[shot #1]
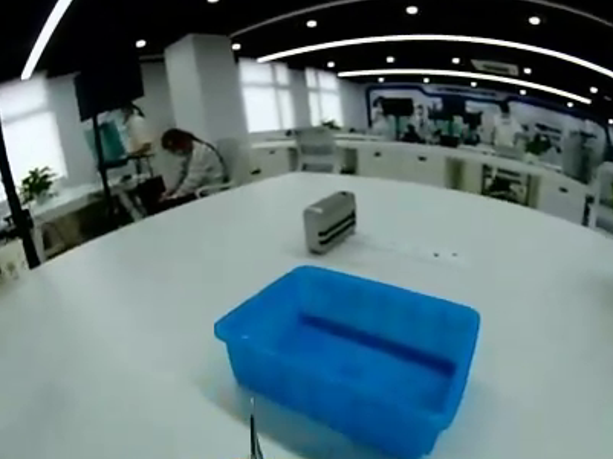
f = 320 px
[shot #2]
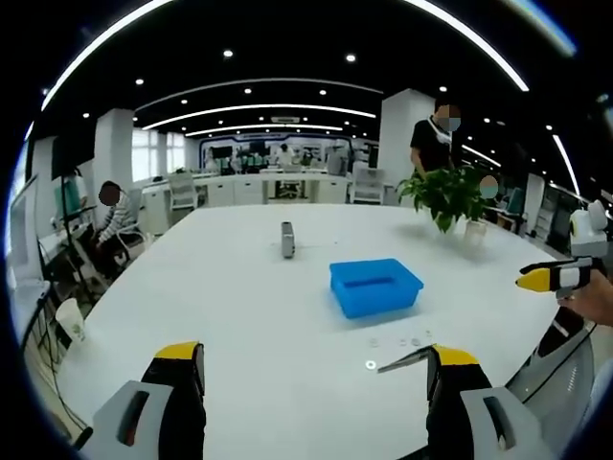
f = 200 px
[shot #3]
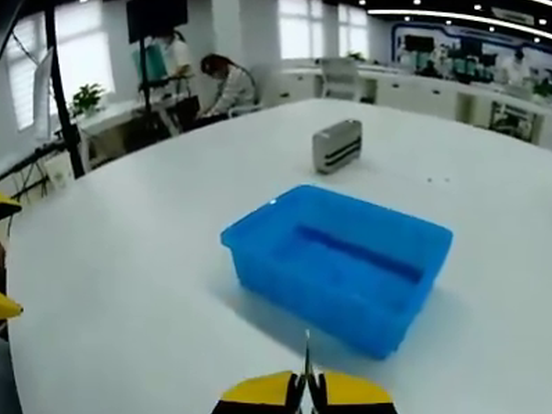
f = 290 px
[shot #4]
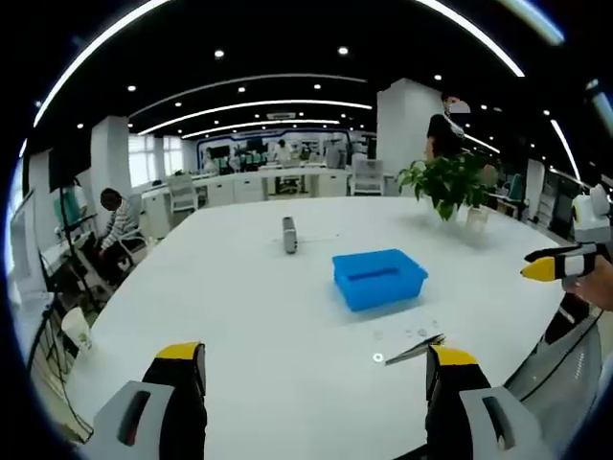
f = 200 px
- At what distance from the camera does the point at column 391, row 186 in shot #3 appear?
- 416 mm
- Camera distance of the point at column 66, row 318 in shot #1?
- 319 mm
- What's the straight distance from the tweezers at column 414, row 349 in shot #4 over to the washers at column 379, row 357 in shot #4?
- 59 mm
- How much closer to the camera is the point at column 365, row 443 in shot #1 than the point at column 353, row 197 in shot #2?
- 2688 mm
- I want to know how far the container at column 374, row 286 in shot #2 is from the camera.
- 442 mm
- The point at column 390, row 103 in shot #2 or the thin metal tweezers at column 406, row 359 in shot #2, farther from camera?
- the point at column 390, row 103 in shot #2
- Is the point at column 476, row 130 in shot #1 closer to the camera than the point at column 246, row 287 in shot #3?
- nope
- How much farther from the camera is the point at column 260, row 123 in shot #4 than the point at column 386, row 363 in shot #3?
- 4631 mm
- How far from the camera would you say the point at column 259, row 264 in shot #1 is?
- 435 mm
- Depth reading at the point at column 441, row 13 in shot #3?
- 4113 mm
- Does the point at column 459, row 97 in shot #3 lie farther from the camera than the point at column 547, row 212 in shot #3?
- yep
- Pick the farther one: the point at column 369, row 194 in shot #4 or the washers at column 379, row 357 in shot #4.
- the point at column 369, row 194 in shot #4
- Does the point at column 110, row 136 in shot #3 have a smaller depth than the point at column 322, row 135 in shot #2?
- yep
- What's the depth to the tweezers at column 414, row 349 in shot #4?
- 261 mm
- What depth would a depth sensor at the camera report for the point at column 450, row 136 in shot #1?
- 4841 mm
